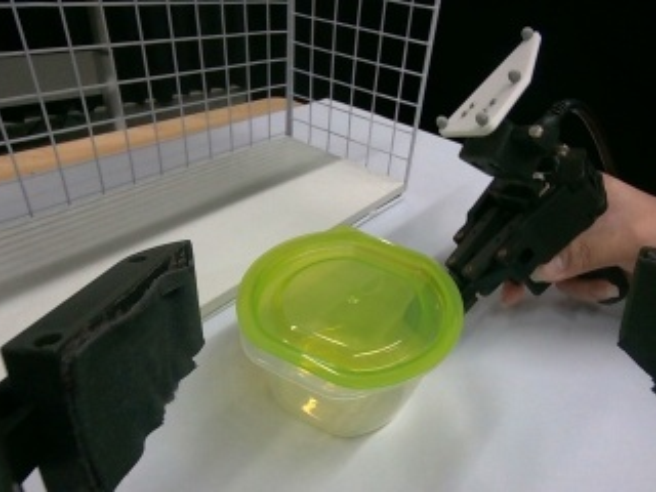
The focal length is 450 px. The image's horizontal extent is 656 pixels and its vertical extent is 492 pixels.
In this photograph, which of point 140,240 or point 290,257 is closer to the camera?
point 290,257

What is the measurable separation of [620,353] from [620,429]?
63 mm

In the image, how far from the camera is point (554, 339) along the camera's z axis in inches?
10.94

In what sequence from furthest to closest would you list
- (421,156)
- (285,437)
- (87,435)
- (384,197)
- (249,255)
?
(421,156) → (384,197) → (249,255) → (285,437) → (87,435)

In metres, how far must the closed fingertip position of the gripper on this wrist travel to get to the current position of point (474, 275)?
0.15

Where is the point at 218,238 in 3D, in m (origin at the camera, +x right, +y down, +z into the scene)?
(-0.076, -0.005, 0.320)

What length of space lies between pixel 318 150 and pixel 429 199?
126 mm

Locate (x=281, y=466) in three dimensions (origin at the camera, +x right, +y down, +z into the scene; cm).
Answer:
(-2.0, 9.9, 20.1)

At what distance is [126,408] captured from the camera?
0.07 metres

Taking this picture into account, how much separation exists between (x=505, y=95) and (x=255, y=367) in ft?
0.65

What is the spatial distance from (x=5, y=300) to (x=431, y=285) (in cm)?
23.0

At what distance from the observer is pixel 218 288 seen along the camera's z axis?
27.7cm

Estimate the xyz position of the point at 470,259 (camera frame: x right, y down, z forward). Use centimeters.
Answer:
(8.4, 0.8, 25.6)

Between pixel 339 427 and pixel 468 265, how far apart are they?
0.11 meters

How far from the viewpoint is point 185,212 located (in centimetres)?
34.5

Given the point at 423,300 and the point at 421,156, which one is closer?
the point at 423,300

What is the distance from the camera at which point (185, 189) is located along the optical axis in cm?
37.2

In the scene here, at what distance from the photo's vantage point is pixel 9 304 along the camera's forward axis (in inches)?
9.96

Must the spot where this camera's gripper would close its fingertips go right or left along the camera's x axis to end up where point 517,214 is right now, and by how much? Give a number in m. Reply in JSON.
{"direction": "right", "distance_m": 0.086}

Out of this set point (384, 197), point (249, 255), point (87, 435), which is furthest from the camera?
point (384, 197)

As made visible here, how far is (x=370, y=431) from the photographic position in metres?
0.22

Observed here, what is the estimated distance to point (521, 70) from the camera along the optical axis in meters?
0.23

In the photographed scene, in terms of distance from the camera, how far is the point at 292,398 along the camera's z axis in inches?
8.77

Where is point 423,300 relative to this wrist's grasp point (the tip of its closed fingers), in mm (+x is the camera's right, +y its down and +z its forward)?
(27, 21, 108)

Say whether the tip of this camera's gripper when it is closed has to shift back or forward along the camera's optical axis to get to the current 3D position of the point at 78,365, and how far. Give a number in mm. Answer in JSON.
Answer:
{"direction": "back", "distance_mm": 49}

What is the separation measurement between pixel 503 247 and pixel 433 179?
23.6cm
